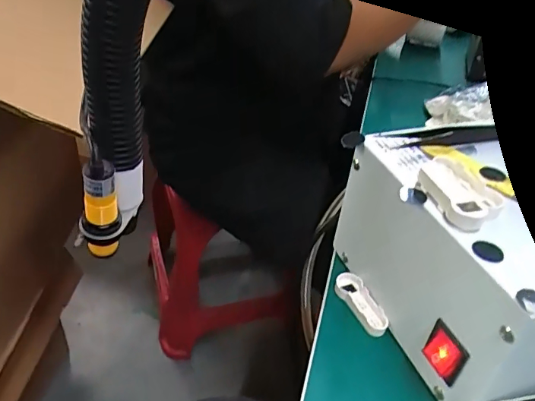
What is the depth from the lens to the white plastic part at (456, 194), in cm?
27.1
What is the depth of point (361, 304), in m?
0.332
